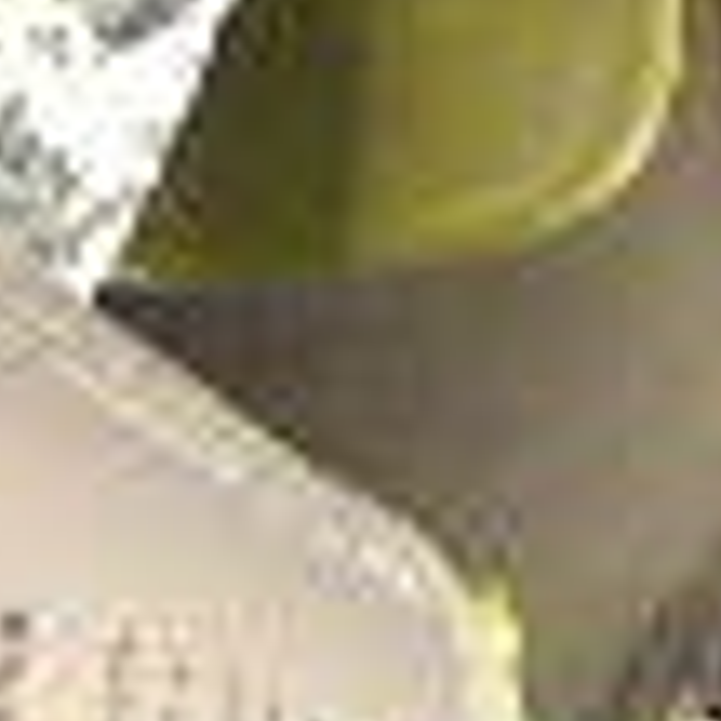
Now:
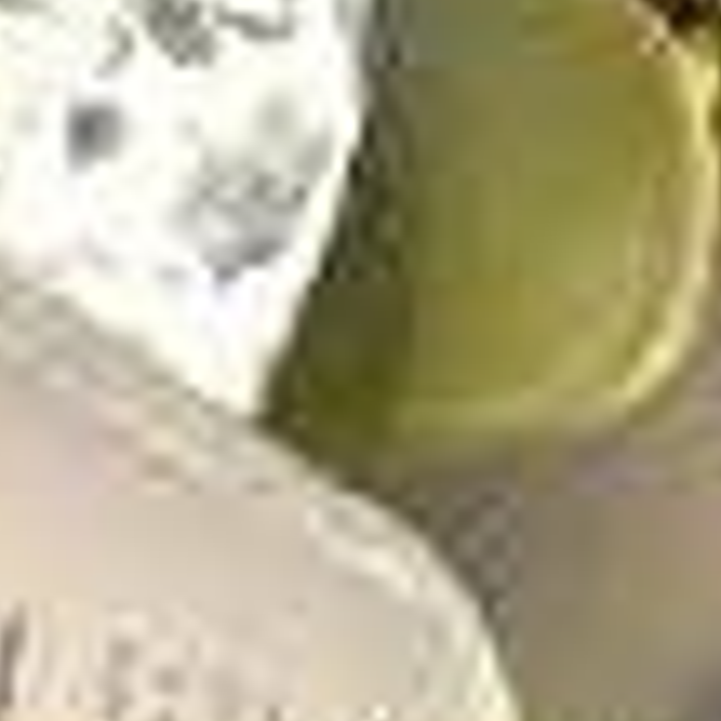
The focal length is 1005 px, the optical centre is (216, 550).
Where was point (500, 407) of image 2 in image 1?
[446, 212]
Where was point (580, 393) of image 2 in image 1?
[536, 199]
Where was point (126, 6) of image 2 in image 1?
out of view
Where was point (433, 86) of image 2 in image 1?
out of view
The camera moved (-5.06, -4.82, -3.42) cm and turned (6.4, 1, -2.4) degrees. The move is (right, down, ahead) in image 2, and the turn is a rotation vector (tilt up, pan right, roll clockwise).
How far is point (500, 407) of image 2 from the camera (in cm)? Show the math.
In image 1: (446, 212)
Lens distortion: too large to triangulate
Estimated depth ≈ 80.1 cm
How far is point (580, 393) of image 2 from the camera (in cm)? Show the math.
In image 1: (536, 199)
Lens distortion: too large to triangulate
Estimated depth ≈ 78.3 cm
